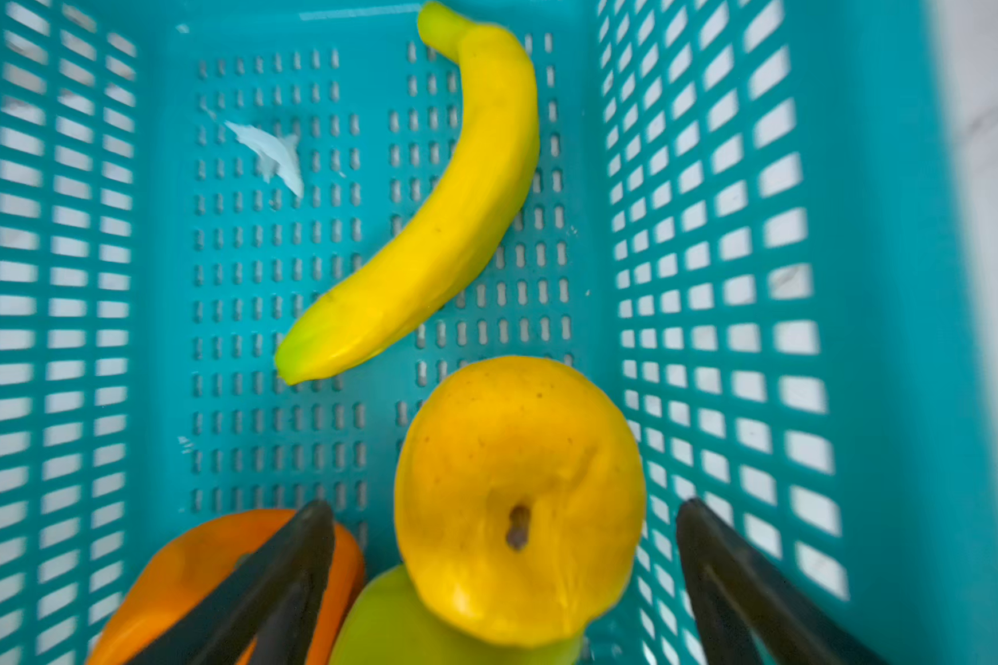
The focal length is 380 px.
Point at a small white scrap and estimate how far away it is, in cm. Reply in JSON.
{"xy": [275, 150], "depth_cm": 17.0}
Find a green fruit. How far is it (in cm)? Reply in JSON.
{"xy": [394, 632], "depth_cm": 10.7}
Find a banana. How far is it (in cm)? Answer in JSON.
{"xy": [432, 260], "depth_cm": 14.1}
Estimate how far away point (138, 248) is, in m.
0.168
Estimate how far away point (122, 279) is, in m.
0.162
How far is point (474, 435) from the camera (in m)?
0.101
